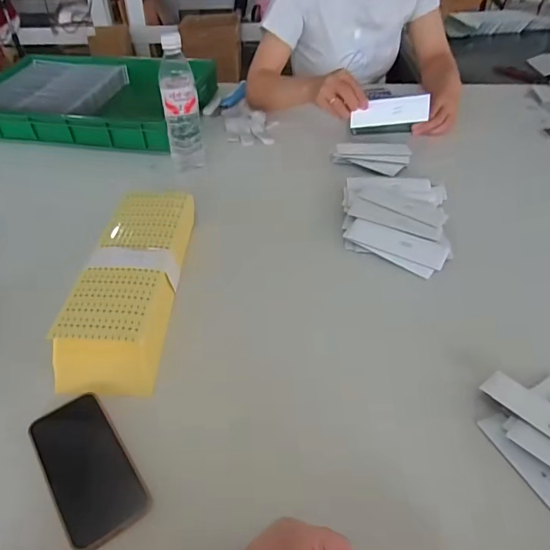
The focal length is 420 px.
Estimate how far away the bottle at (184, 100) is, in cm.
76.8
